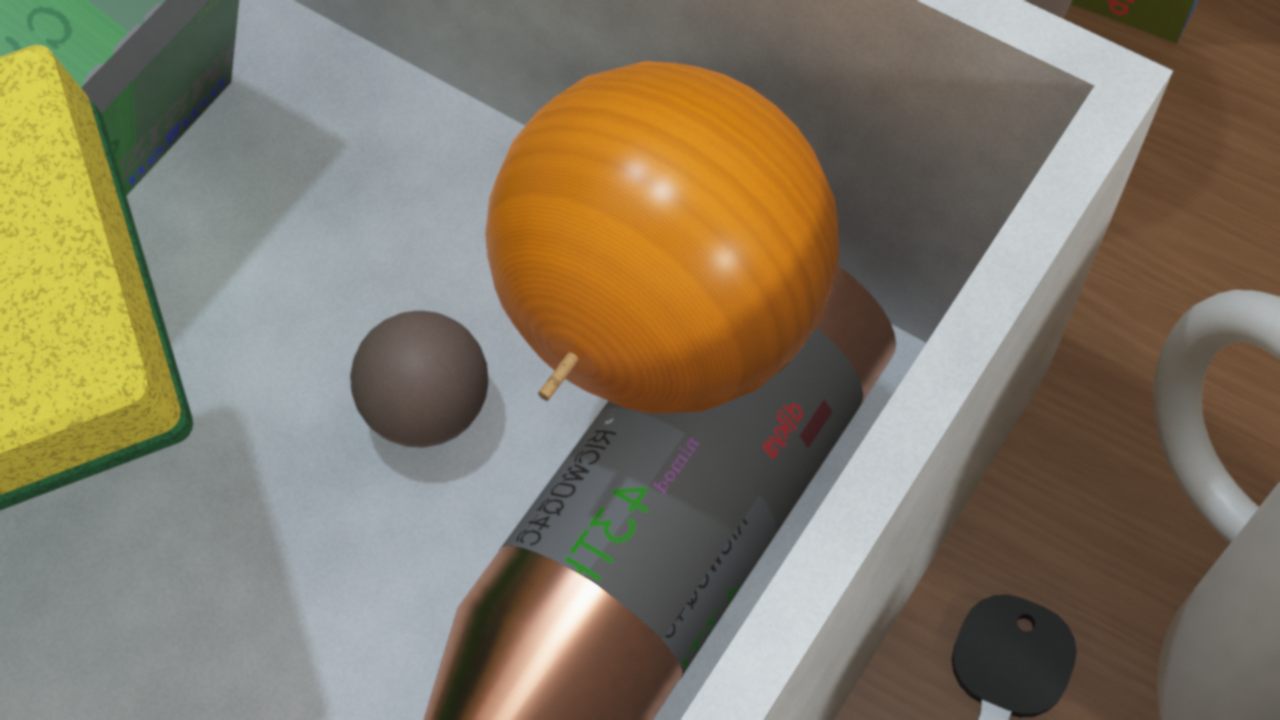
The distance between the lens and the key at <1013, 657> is 14.7 inches.
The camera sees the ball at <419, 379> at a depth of 14.8 inches.
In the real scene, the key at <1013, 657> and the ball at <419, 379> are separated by 5.7 inches, point to point.
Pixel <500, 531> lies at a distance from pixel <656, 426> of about 2.3 inches.
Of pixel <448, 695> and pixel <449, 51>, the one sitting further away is pixel <449, 51>.
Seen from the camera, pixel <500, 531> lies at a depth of 15.3 inches.
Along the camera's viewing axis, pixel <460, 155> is 17.2 inches out.
